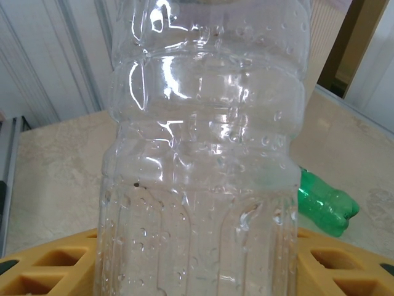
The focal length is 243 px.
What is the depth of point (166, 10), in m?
0.068
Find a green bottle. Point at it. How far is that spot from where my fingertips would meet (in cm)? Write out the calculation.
Where the fingertips would meet: pixel (197, 234), depth ≈ 9.4 cm
Green bottle: pixel (324, 203), depth ≈ 33.2 cm
Forward = object depth − fingertip depth = 33.2 − 9.4 = 23.8 cm
Right of the fingertips ≈ 17.7 cm
Down from the fingertips ≈ 4.5 cm
Distance = √(forward² + right² + down²) = √(23.8² + 17.7² + 4.5²) = 30.0 cm
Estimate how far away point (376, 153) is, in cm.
46.2
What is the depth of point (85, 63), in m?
0.582
